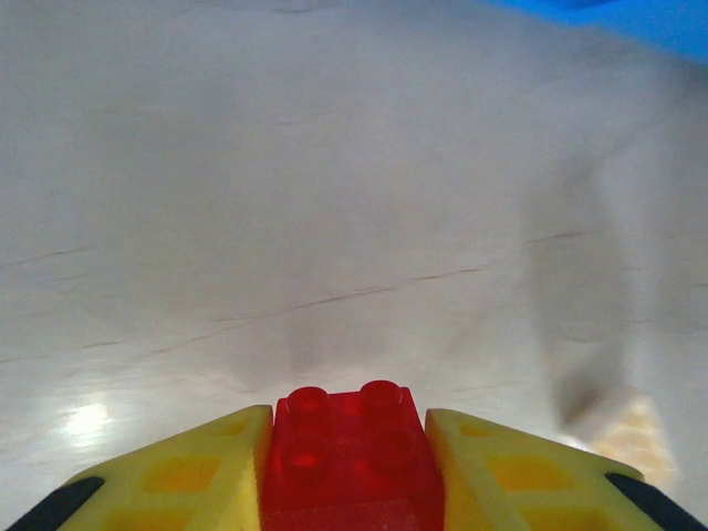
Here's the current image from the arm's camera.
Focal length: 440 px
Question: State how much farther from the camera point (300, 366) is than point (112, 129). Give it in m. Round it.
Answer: My estimate is 0.04 metres.

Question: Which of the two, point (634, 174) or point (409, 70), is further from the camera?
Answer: Point (634, 174) is the more distant one.

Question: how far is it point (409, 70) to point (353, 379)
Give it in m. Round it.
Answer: Best guess: 0.10 metres.

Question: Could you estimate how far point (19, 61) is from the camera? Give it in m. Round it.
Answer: Its depth is about 0.09 metres.

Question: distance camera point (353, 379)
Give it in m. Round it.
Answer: Roughly 0.15 metres from the viewpoint.

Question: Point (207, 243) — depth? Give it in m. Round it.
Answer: Looks like 0.12 metres.

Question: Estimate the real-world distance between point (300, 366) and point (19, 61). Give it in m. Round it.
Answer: The distance is about 0.10 metres.

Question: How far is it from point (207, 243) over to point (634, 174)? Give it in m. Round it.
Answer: My estimate is 0.16 metres.

